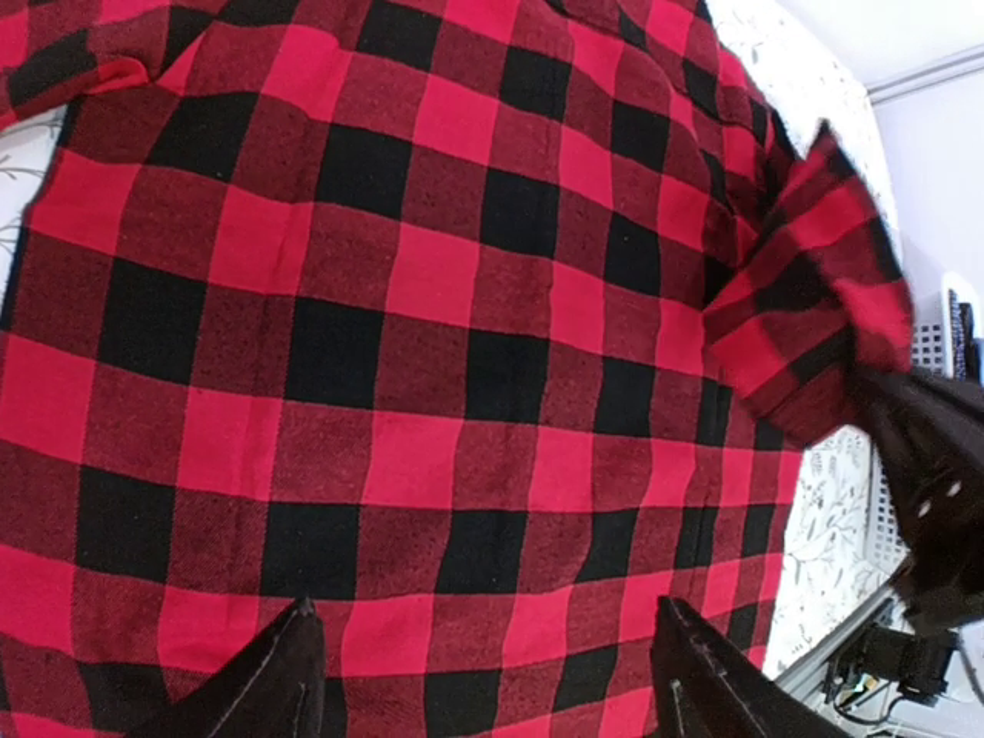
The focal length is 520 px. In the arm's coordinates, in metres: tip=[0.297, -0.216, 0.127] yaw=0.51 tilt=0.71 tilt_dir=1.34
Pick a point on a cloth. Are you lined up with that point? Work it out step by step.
Cloth: pixel (397, 292)
Spot straight below the gripper: (337, 507)
Gap right in the picture ≈ 0.026 m
Gap up in the picture ≈ 0.087 m
Picture right, in the arm's axes = (cos(yaw), sin(yaw)) = (cos(0.51), sin(0.51)) = (0.873, 0.488)
Picture up, in the arm's axes = (-sin(yaw), cos(yaw)) = (-0.488, 0.873)
Move = gap right · picture right + gap up · picture up = 0.026 · (0.873, 0.488) + 0.087 · (-0.488, 0.873) = (-0.020, 0.089) m
Target = tip + move = (0.297, -0.216) + (-0.020, 0.089) = (0.277, -0.127) m
Distance to move = √((-0.020)² + 0.089²) = 0.091 m
Lined up (within 0.02 m)? 0.091 ≥ 0.02, so no
